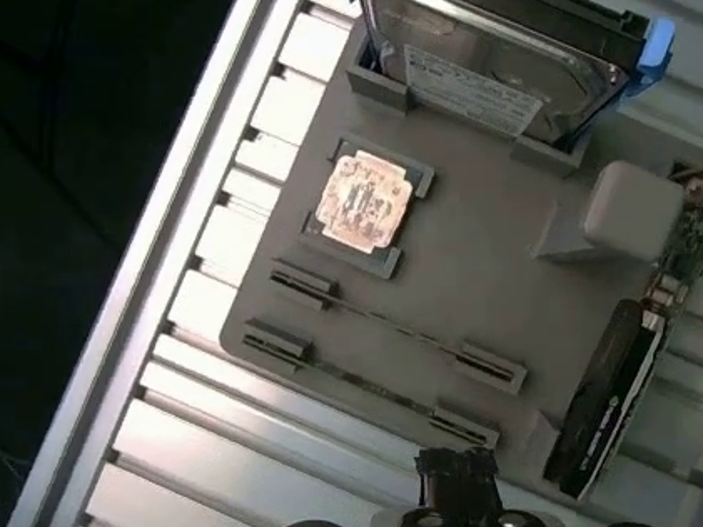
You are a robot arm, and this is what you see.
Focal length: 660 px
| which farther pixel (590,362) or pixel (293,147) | pixel (293,147) |
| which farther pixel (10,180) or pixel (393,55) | pixel (10,180) |
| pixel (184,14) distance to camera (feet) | 4.1 |
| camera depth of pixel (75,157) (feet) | 4.1 |
